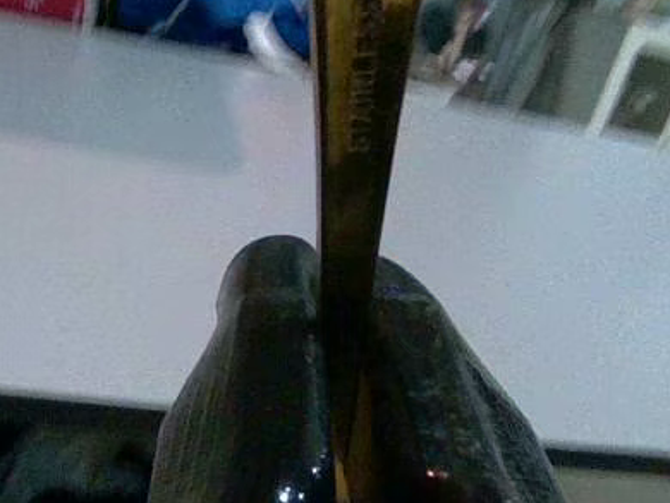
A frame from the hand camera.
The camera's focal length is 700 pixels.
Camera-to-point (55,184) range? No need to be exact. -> 420 millimeters from the camera.
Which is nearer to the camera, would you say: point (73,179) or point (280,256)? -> That would be point (280,256).
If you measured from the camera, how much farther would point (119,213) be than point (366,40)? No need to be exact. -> 347 millimeters farther.
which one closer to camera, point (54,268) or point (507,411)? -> Should be point (507,411).
